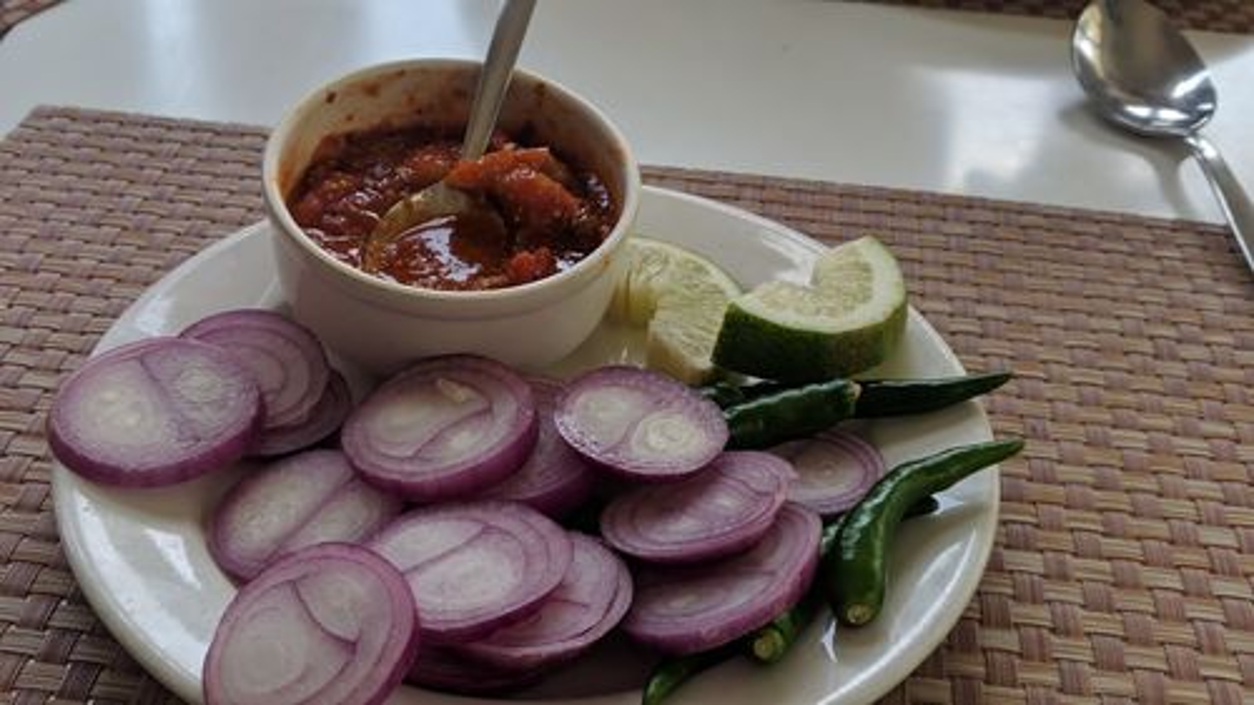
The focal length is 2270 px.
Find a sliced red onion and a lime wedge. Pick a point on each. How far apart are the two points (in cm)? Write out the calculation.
Sliced red onion: pixel (154, 412), depth ≈ 53.5 cm
Lime wedge: pixel (818, 319), depth ≈ 58.2 cm
Gap in the image plane ≈ 16.2 cm
Depth gap = 58.2 − 53.5 = 4.7 cm
Total distance = √(gap in the image plane² + depth gap²) = √(16.2² + 4.7²) = 16.9 cm
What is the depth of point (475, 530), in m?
0.510
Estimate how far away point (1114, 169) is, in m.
0.754
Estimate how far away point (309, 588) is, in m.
0.489
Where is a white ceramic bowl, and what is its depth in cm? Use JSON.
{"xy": [430, 312], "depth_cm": 55.5}
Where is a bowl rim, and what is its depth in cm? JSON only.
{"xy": [442, 294], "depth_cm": 55.2}
